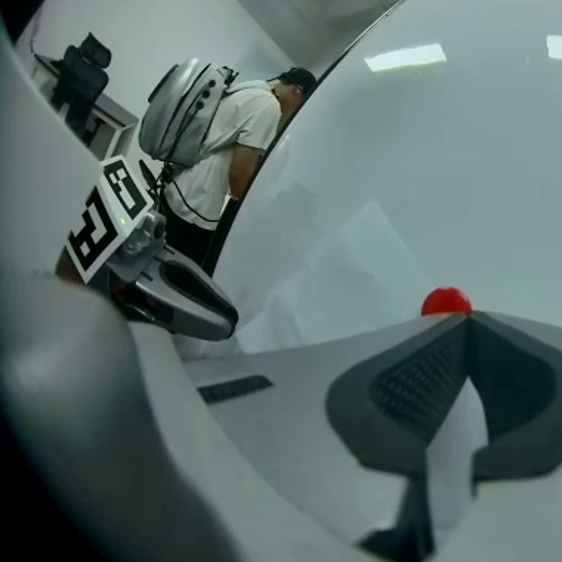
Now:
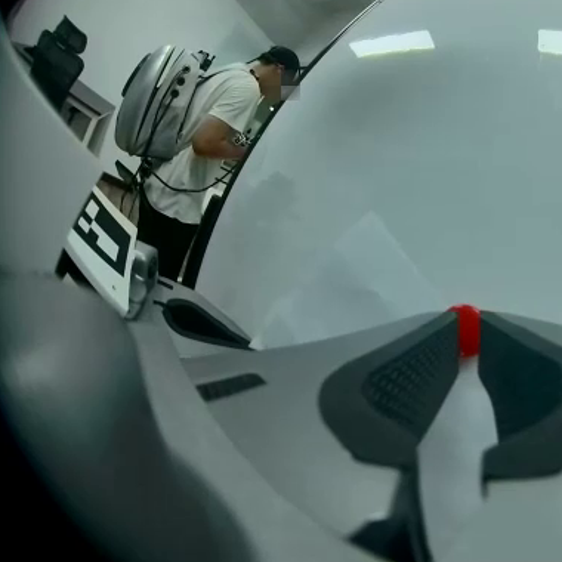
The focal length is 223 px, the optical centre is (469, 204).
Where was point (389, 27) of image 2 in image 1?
[395, 37]
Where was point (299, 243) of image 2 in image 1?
[307, 233]
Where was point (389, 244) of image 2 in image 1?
[385, 229]
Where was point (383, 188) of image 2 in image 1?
[383, 179]
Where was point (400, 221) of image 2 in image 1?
[396, 207]
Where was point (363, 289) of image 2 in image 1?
[360, 271]
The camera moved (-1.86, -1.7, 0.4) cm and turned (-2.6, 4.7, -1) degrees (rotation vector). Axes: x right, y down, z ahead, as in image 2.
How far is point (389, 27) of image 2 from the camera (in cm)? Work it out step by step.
Match in image 1: (395, 37)
Lens distortion: too large to triangulate
Estimated depth ≈ 26.9 cm
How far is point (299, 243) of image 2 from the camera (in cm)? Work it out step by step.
Match in image 1: (307, 233)
Lens distortion: too large to triangulate
Estimated depth ≈ 16.4 cm
